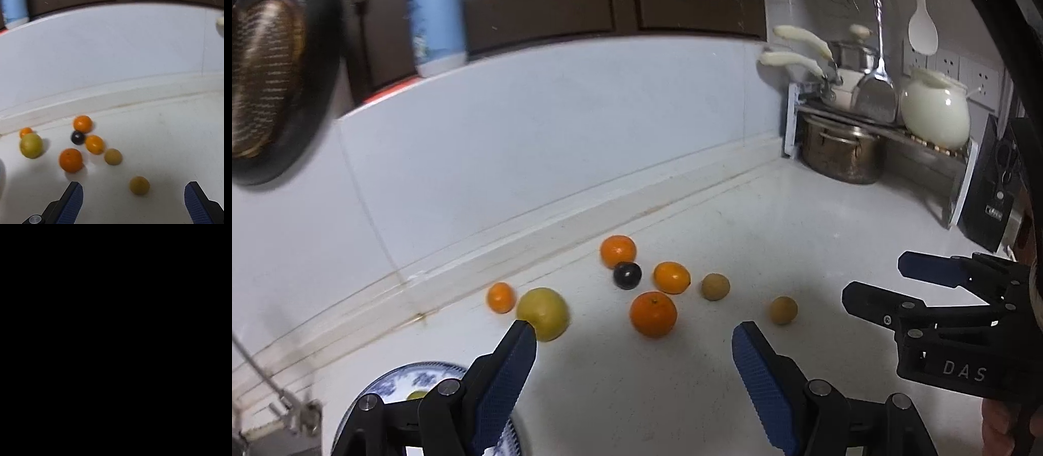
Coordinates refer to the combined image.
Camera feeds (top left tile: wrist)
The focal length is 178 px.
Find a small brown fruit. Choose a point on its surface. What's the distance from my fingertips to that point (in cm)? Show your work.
Where the fingertips would meet: pixel (135, 184), depth ≈ 12.9 cm
Small brown fruit: pixel (139, 185), depth ≈ 23.3 cm
Ahead = object depth - fingertip depth = 23.3 - 12.9 = 10.4 cm
Right of the fingertips ≈ 0.6 cm
Down from the fingertips ≈ 3.1 cm
Straight-line distance = √(ahead² + right² + down²) = √(10.4² + 0.6² + 3.1²) = 10.9 cm
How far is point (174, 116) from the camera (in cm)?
39.2
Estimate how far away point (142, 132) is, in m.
0.355
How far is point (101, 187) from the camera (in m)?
0.256
